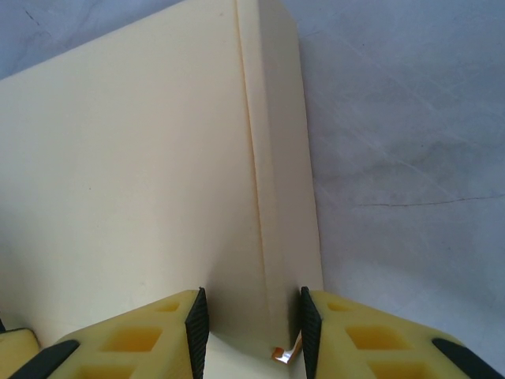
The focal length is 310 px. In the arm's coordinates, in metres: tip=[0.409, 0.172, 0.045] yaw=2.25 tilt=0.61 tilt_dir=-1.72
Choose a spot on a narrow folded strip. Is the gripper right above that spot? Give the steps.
Narrow folded strip: at (276, 158)
Spot straight below the gripper: (253, 307)
Gap right in the picture ≈ 0.010 m
Gap up in the picture ≈ 0.044 m
Picture right, in the arm's axes = (cos(yaw), sin(yaw)) = (cos(2.25), sin(2.25)) = (-0.628, 0.778)
Picture up, in the arm's axes = (-sin(yaw), cos(yaw)) = (-0.778, -0.628)
Move = gap right × picture right + gap up × picture up = 0.010 × (-0.628, 0.778) + 0.044 × (-0.778, -0.628) = (-0.041, -0.020) m
Goal = tip + move = (0.409, 0.172) + (-0.041, -0.020) = (0.368, 0.152) m
Distance to move = √((-0.041)² + (-0.020)²) = 0.046 m
Lined up (within 0.02 m)? 0.046 ≥ 0.02, so no
